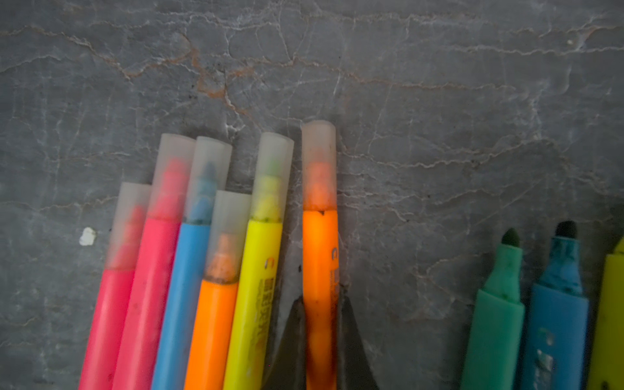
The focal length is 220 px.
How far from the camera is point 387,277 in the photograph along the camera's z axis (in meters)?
0.10

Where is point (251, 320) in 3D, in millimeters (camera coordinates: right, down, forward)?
(-27, 50, 87)

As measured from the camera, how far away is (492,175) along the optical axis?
0.10 meters

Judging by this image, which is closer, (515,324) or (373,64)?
(515,324)

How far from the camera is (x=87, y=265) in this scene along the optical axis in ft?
0.36

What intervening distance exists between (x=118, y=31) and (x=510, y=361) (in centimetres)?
23.0

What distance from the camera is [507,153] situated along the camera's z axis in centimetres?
10.0

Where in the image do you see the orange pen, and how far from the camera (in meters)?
(318, 249), 0.084 meters

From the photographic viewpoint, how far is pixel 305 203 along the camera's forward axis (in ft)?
0.29

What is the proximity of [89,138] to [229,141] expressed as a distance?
2.95 inches

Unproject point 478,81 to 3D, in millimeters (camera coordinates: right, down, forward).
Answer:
(74, -46, 103)

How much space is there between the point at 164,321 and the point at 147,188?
54 millimetres

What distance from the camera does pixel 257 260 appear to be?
0.09m

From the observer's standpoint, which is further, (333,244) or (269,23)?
(269,23)

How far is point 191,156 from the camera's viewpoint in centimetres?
9.7

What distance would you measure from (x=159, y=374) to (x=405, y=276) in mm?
108

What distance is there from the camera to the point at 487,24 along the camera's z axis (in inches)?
4.13
